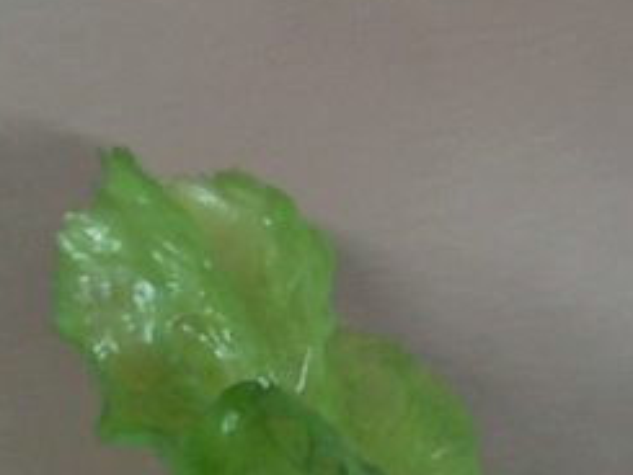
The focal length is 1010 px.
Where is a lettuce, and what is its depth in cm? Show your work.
Position in the image: (210, 342)
Edges: (57, 277), (472, 421)
Size in pixels = sqrt((472 - 57)**2 + (421 - 277)**2) = 439 px
True size ~ 7.6 cm
Distance = focal length * true size / size in pixels = 1010 * 7.6 / 439 = 17.5 cm
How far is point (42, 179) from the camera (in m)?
0.264
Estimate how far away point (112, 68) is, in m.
0.267
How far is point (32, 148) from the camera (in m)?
0.262
